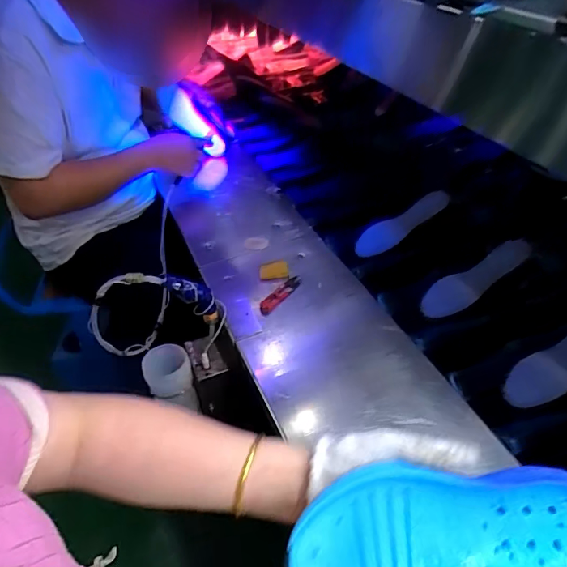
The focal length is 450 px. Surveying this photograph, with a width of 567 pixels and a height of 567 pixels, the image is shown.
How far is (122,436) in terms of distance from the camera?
348 millimetres

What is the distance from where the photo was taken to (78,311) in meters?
1.13

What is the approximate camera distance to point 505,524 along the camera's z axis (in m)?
0.32

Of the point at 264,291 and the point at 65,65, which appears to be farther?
the point at 65,65

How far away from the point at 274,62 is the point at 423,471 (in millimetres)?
2050

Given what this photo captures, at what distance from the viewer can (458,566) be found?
1.020 ft

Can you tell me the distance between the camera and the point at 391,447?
0.34 meters

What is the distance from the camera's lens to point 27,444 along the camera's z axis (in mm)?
281

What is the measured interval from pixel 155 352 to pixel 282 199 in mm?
448

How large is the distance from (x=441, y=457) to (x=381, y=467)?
4.3 centimetres

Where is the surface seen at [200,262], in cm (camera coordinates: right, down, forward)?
(-15.5, -3.9, 84.4)

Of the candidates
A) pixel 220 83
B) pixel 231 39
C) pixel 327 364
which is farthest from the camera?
pixel 231 39

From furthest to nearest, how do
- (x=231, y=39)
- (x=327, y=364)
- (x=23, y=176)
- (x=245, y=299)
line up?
1. (x=231, y=39)
2. (x=23, y=176)
3. (x=245, y=299)
4. (x=327, y=364)

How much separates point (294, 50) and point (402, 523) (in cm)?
211.4

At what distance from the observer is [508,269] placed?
0.78m

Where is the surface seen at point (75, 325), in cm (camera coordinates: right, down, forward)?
(-53.3, 10.7, 115.5)

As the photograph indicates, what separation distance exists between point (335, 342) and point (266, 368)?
0.377ft

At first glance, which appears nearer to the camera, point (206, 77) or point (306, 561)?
point (306, 561)

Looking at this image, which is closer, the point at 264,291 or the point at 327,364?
the point at 327,364

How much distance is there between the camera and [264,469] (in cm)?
35.2

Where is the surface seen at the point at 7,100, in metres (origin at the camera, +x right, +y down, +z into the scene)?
(-0.480, -0.319, 0.784)

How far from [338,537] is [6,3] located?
984mm

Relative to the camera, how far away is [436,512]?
318 mm
